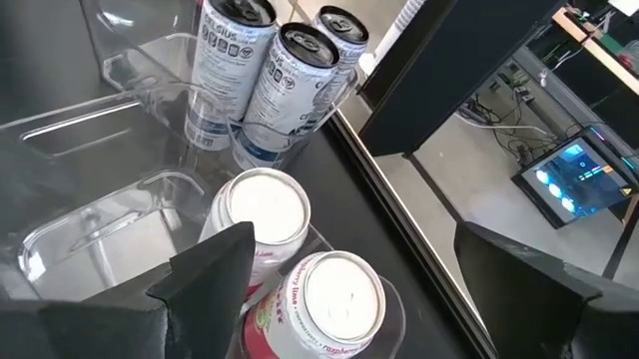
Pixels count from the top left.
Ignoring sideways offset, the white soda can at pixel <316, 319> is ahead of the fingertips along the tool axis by 4.4 cm.
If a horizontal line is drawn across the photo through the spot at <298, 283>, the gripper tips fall above it.
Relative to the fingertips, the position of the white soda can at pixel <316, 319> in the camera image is lower.
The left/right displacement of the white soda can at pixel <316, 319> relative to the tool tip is 1.5 cm to the left.
